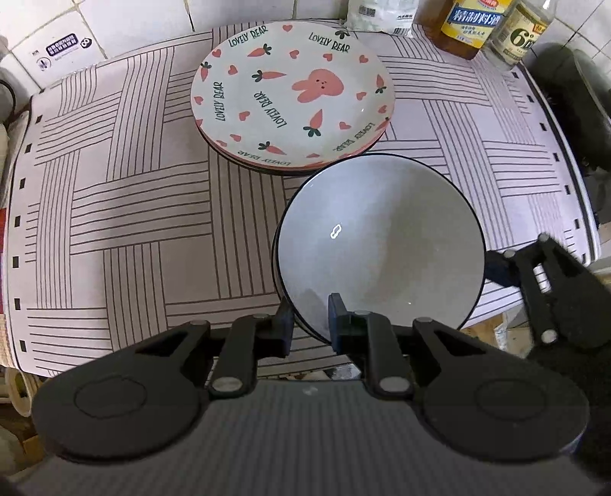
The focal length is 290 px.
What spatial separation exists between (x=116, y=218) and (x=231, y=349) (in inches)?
9.99

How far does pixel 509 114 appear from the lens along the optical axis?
0.307 m

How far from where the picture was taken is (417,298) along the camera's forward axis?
0.173 meters

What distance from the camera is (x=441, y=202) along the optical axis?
6.53 inches

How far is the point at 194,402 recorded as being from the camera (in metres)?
0.053

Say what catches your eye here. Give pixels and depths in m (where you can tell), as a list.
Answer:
- grey bowl (377, 240): 0.190 m
- clear bottle (523, 34)
- striped counter (133, 198): 0.252 m

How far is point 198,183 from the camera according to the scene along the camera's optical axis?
0.258 m

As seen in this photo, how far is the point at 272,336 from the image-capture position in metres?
0.092

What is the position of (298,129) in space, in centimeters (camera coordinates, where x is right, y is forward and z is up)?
(-0.6, 25.0, 10.8)

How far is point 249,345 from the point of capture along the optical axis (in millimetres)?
77

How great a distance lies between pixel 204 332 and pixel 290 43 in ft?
1.018

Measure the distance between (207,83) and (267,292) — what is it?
21.4cm

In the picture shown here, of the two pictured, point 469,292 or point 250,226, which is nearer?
point 469,292

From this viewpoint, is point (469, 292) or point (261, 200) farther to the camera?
point (261, 200)

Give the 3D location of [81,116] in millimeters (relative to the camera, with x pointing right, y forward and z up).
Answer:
(-309, 267, 177)

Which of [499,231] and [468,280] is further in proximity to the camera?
[499,231]

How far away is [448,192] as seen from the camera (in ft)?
0.522

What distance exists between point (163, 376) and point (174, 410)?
0.013 meters
